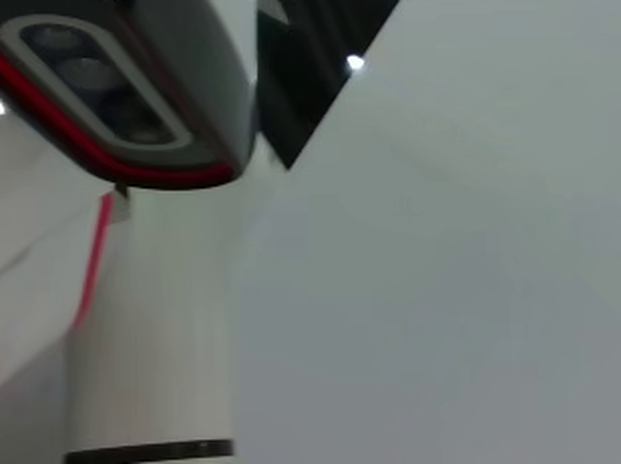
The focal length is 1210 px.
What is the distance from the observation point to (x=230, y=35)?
315mm

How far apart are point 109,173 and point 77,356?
7.09 inches

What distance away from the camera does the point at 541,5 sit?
819 millimetres

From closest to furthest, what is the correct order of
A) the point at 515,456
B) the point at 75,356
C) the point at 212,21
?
the point at 212,21
the point at 75,356
the point at 515,456

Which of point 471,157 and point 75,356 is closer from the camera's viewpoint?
point 75,356

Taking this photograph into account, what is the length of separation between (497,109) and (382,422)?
22.1 cm

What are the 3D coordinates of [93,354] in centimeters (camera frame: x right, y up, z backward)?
(-8.9, -5.0, -51.2)

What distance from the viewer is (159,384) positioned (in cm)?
52.3

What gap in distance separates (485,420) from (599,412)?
2.84 inches

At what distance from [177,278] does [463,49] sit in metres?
0.375

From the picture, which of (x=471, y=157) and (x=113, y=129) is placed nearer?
(x=113, y=129)

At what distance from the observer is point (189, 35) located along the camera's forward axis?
0.282 meters

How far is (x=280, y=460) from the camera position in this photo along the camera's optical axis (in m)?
0.800

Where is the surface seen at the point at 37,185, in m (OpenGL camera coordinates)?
(-0.082, 0.014, -0.372)

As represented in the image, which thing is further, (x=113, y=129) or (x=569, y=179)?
(x=569, y=179)

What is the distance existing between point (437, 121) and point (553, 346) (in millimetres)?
169

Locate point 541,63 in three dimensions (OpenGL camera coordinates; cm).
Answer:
(15.6, 11.4, -81.2)

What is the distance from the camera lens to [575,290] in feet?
2.565

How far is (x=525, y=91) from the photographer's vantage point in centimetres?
81.1

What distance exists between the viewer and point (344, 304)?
0.808 meters

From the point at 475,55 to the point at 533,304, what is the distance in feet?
0.573

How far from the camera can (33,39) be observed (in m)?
0.268

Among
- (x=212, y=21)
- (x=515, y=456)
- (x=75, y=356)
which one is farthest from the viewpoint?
(x=515, y=456)
